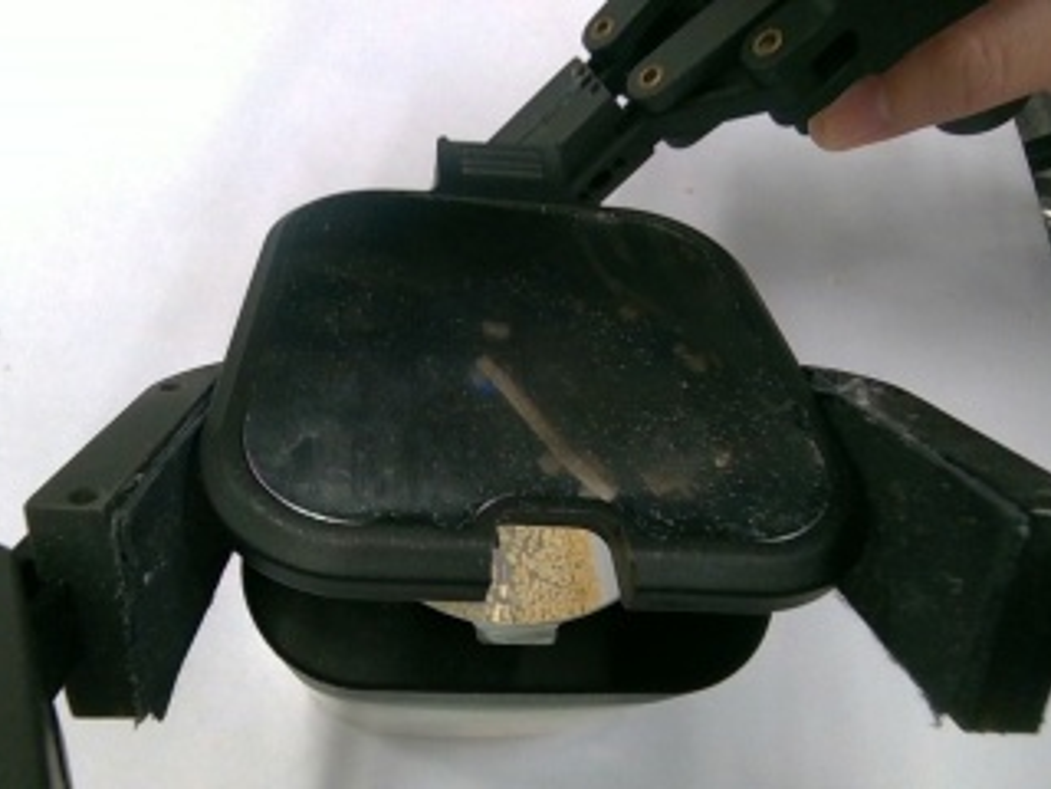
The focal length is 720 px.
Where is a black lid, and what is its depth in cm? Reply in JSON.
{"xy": [507, 363], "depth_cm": 8.6}
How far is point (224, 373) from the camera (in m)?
0.084
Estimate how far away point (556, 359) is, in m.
0.086
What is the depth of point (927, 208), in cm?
25.2
